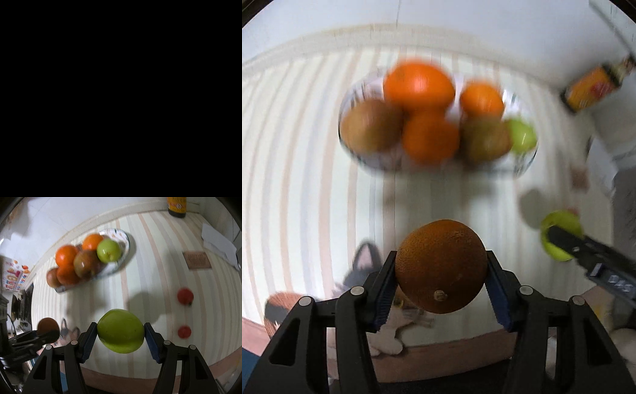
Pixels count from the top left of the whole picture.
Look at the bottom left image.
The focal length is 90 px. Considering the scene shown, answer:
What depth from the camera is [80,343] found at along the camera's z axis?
0.07 metres

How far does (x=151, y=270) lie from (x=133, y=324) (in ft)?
0.43

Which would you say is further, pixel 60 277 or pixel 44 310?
pixel 44 310

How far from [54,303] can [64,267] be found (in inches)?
6.32

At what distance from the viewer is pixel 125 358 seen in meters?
0.17

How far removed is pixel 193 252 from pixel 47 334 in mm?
339

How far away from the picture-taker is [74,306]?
0.770ft

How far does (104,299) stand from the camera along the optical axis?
0.20 m

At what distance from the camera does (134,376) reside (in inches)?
6.07

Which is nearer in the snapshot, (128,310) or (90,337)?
(90,337)

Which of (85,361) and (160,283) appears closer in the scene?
(160,283)

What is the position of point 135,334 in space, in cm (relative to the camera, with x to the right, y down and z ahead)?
(1.6, 3.5, 8.8)

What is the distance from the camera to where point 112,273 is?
20.7 centimetres

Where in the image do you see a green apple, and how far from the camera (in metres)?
[120, 331], 0.087 metres

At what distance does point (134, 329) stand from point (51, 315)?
0.33 m

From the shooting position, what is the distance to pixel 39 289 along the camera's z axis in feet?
1.15

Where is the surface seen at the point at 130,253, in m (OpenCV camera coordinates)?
(0.025, -0.109, 0.198)

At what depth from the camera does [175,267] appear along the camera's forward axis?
160 mm
